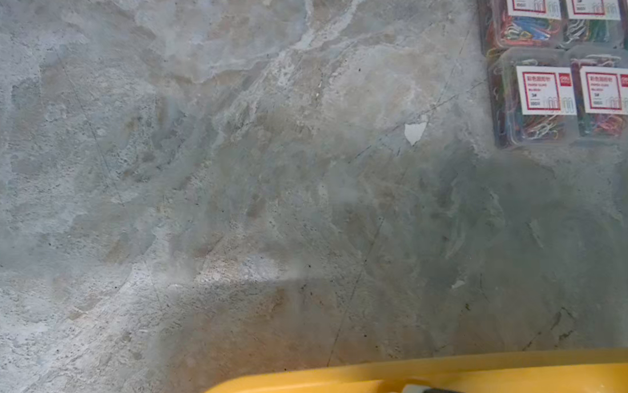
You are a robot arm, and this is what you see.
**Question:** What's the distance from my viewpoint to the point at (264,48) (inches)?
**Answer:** 11.7 in

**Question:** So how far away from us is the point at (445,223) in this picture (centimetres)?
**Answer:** 30.6 cm

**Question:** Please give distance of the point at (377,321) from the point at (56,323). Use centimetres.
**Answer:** 21.2 cm

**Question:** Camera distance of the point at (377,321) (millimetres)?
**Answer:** 271 mm

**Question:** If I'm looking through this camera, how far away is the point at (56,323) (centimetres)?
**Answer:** 20.4 cm

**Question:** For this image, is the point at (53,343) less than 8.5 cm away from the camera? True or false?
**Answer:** False

